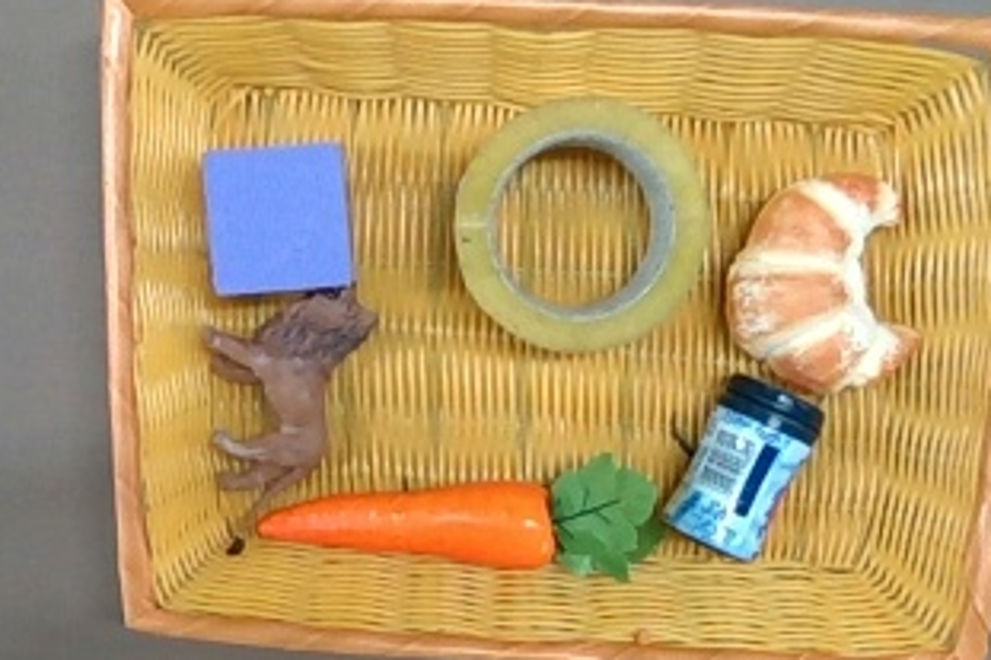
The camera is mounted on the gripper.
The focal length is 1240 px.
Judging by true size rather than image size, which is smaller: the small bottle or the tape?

small bottle

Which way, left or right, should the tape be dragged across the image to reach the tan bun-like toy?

right

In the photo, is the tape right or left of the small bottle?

left

